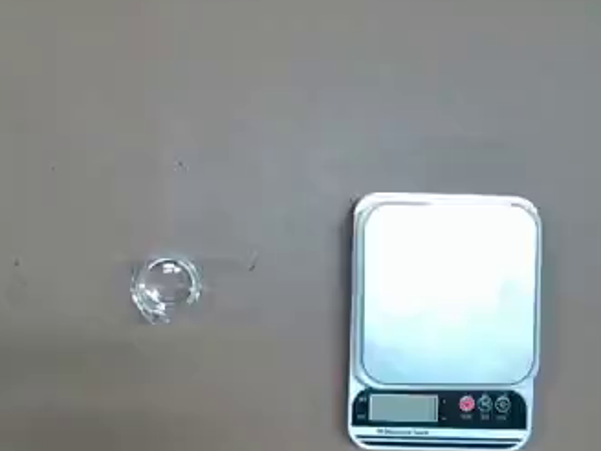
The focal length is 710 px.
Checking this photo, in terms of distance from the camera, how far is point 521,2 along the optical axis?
1.966ft

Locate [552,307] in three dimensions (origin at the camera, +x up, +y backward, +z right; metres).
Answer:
(-0.067, -0.594, 0.204)

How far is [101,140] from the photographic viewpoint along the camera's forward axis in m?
0.561

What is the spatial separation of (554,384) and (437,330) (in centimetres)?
11.9

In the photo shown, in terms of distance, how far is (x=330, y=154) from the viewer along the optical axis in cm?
58.0

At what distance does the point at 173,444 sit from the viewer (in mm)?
559

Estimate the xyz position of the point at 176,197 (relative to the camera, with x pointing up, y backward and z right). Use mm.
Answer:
(22, -566, -100)

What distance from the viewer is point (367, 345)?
0.549 m

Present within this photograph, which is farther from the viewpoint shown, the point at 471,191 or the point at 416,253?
the point at 471,191

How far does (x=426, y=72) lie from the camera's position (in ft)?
1.933

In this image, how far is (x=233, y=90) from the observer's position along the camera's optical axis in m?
0.573

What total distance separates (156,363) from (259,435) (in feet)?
0.333

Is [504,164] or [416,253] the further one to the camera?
[504,164]

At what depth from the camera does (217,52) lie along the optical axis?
572 millimetres

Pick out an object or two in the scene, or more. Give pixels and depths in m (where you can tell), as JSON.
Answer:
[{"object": "white electronic scale", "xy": [444, 318], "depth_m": 0.555}, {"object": "clear measuring cup", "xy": [165, 286]}]

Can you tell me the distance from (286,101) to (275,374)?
8.66 inches

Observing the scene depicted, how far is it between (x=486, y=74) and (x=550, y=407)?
276 millimetres
